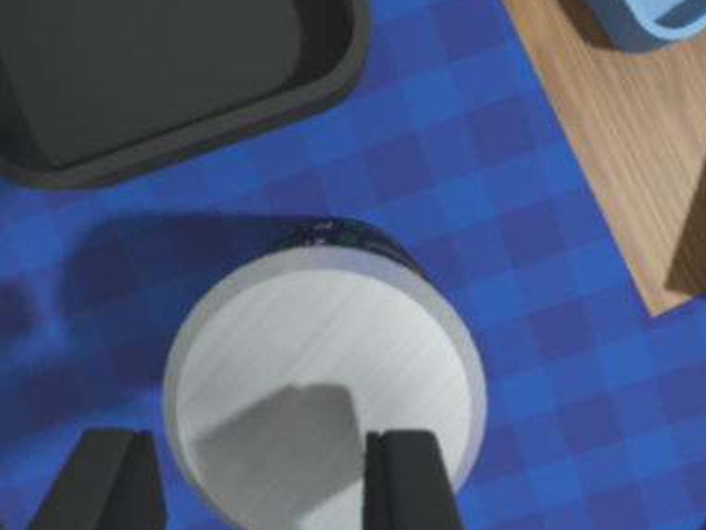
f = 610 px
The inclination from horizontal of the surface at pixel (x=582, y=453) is 0 deg.
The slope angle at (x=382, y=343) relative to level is 0 deg.
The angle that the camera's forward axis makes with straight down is 7 deg.
